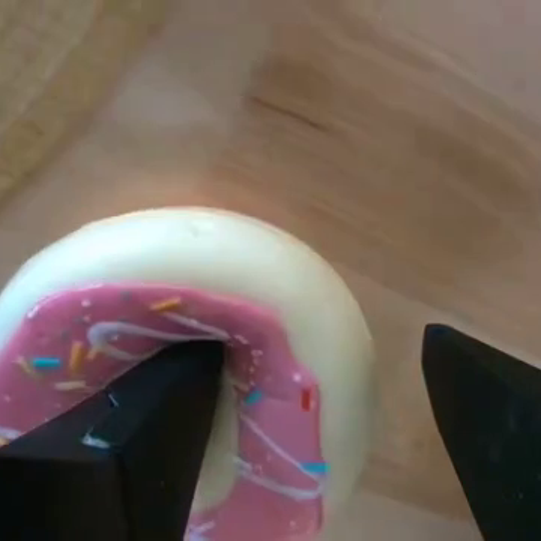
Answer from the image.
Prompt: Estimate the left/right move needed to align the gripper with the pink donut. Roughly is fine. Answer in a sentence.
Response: The sideways correction needed to align the end effector with the pink donut is 3 cm left.

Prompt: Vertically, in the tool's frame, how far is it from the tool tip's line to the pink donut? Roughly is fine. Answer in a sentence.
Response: The up/down offset of the pink donut from the tool axis, in the end effector's frame, is 2 cm up.

